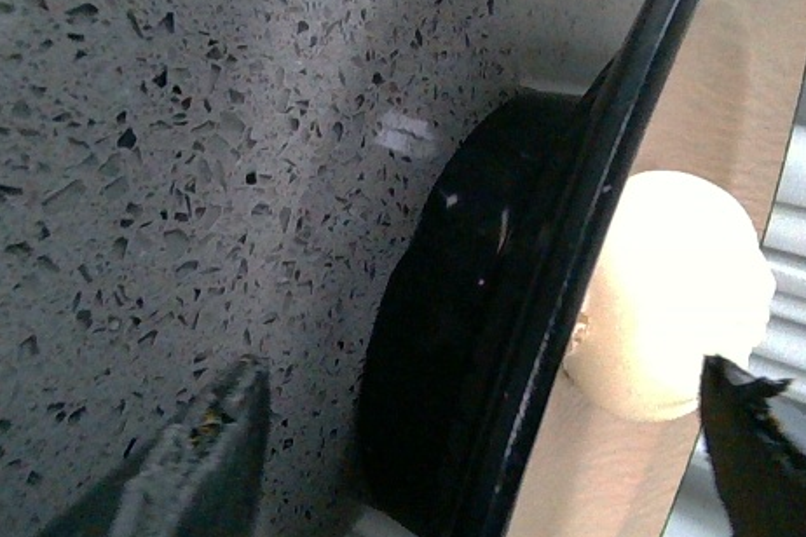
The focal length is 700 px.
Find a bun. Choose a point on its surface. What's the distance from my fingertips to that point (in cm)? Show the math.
Where the fingertips would meet: pixel (470, 377), depth ~ 10.0 cm
Bun: pixel (669, 300), depth ~ 13.9 cm
Ahead = object depth - fingertip depth = 13.9 - 10.0 = 3.9 cm
Right of the fingertips ~ 4.3 cm
Down from the fingertips ~ -0.7 cm
Distance = sqrt(ahead**2 + right**2 + down**2) = sqrt(3.9**2 + 4.3**2 + (-0.7)**2) = 5.8 cm
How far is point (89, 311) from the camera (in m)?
0.077
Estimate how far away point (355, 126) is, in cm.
11.1
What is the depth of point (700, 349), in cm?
14.0
